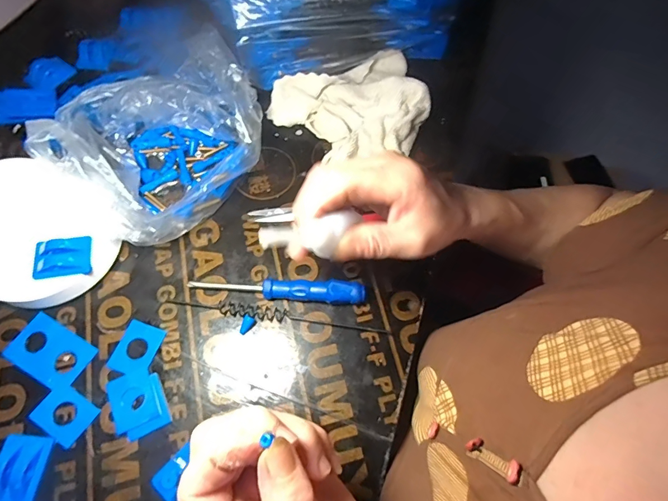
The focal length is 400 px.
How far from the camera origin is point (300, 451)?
20.1 cm

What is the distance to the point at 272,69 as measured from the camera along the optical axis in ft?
1.402

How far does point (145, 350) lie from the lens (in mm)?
336

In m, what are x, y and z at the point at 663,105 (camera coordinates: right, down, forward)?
(0.556, -0.244, 0.647)

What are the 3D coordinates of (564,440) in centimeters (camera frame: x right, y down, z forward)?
(11.5, 9.5, 19.4)

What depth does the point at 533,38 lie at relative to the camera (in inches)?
23.88

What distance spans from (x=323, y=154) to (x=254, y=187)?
81mm

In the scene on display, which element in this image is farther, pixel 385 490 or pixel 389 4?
pixel 389 4

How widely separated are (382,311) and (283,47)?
0.942 feet

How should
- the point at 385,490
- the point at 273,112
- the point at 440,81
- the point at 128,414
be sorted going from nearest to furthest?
the point at 385,490
the point at 128,414
the point at 273,112
the point at 440,81

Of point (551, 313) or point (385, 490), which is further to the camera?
point (385, 490)

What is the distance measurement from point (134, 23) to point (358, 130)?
0.303m

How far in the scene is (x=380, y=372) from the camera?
33.2cm

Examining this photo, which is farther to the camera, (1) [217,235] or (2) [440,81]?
(2) [440,81]

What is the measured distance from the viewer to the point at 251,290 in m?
0.353

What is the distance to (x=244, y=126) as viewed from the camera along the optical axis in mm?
366

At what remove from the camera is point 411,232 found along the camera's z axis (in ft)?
0.849

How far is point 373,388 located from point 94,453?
217 millimetres

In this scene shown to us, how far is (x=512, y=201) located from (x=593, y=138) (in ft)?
1.887

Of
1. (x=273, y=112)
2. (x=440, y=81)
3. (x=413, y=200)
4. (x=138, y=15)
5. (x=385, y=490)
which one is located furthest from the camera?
(x=440, y=81)

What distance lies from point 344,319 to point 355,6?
30.5cm

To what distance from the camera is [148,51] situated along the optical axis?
46.4cm

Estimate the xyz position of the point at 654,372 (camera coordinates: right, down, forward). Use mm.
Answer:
(153, 58, 182)
